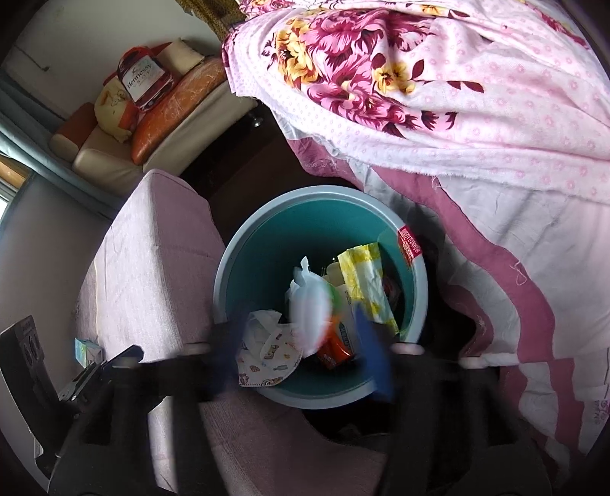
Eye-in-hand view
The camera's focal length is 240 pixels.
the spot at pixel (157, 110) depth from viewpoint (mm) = 895
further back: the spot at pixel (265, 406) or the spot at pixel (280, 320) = spot at pixel (280, 320)
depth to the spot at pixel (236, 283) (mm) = 287
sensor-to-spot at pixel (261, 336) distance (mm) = 258
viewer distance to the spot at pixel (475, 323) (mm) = 353
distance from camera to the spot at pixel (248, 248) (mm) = 293
